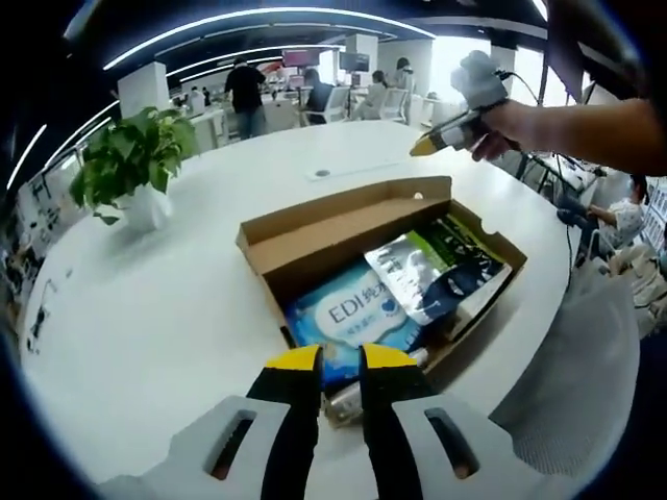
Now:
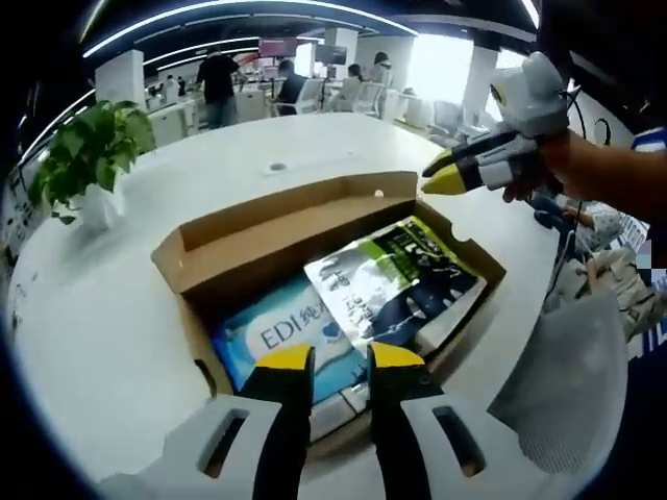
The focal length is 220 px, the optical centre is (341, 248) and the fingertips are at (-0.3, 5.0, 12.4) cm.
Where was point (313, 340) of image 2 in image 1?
[373, 314]
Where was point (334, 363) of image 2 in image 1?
[391, 332]
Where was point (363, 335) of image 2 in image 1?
[416, 307]
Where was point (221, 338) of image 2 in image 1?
[291, 317]
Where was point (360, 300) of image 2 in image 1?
[411, 280]
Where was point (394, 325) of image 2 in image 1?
[439, 299]
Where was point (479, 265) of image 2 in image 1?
[505, 253]
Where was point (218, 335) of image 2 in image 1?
[289, 315]
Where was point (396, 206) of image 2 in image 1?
[435, 206]
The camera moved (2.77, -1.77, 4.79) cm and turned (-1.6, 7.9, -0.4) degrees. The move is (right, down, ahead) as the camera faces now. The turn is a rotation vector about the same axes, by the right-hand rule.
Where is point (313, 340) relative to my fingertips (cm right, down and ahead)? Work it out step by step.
Match in image 1: (373, 314)
Lens distortion: too large to triangulate
Depth by eye: about 18.1 cm
Right of the camera: about -2.5 cm
Down from the camera: about 8.1 cm
From the fingertips = (right, down, depth) - fingertips = (-2.5, 8.1, 18.1) - (-0.3, 5.0, 12.4) = (-2.2, 3.1, 5.7) cm
Between the fingers? no
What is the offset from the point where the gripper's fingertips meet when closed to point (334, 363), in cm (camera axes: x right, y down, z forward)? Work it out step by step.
Match in image 1: (391, 332)
Lens distortion: too large to triangulate
Depth by eye: about 17.4 cm
Right of the camera: about -0.7 cm
Down from the camera: about 10.1 cm
From the fingertips = (right, down, depth) - fingertips = (-0.7, 10.1, 17.4) - (-0.3, 5.0, 12.4) = (-0.4, 5.1, 5.0) cm
Between the fingers? no
